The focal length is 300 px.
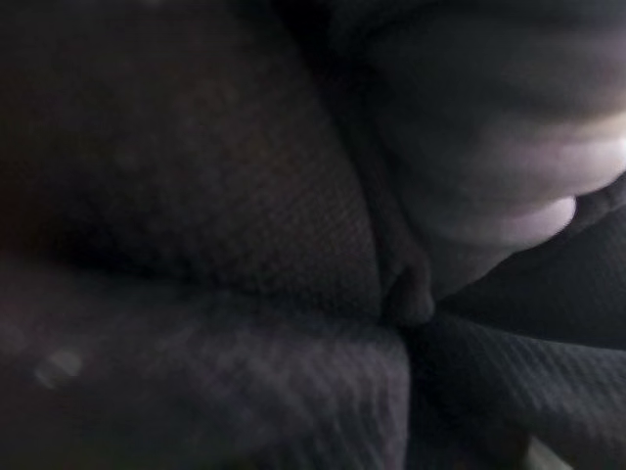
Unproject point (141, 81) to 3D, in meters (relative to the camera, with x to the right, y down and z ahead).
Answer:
(-0.026, -0.025, 0.044)

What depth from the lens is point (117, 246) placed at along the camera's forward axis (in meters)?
0.062

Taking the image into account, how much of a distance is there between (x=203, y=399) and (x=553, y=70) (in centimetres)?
5.8

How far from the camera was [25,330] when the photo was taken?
4.5 centimetres

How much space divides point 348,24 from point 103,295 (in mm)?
65

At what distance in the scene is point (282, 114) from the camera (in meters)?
0.056

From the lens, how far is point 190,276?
53mm

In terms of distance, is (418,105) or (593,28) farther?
(418,105)

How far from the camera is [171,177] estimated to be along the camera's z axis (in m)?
0.048

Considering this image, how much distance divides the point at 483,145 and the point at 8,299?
0.088 m

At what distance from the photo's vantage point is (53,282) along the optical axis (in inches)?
2.37

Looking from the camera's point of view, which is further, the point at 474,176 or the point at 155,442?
the point at 474,176

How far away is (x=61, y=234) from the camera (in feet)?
0.204

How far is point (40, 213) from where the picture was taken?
0.053 meters

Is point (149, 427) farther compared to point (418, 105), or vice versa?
point (418, 105)

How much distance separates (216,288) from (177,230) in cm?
1.3

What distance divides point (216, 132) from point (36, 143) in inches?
0.92

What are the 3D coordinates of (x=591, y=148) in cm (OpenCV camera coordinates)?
(4.2, -1.6, 4.8)

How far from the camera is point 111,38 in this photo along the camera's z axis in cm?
4.2

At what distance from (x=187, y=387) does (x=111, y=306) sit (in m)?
0.038

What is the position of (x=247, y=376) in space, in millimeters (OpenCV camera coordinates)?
(-10, 17, 41)
